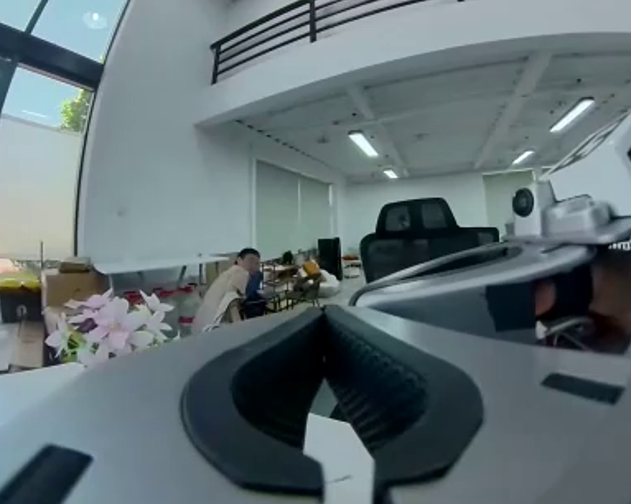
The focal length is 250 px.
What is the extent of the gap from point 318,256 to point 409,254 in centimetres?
438.7

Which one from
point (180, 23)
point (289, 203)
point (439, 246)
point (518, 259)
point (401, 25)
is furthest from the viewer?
point (289, 203)

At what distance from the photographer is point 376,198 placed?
17.536 ft

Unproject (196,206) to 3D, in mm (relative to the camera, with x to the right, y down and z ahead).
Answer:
(-1391, -485, 2730)

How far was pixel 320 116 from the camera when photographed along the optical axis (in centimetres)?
291.1

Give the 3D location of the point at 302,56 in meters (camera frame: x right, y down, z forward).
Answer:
(-0.132, -1.756, 1.808)

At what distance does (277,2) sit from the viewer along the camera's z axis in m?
2.035

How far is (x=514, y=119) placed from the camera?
2678 mm

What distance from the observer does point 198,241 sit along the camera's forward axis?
2797mm

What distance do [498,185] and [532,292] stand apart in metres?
5.722

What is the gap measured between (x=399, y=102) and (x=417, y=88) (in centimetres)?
36.0

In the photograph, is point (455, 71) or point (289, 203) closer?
point (455, 71)

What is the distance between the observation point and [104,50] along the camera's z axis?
157.3 cm

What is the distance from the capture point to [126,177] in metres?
1.980

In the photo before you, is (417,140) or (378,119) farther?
(417,140)

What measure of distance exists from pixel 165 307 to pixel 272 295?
10.116 feet

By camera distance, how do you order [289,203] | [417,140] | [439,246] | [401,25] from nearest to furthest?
1. [439,246]
2. [401,25]
3. [417,140]
4. [289,203]

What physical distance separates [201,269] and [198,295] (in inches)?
16.21

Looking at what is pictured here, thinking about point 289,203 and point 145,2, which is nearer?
point 145,2

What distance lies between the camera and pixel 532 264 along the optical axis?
0.081 meters

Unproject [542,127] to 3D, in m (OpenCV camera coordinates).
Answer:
(3.713, -1.779, 2.802)

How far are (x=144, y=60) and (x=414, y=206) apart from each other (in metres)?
2.982

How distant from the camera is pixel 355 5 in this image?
161.9cm
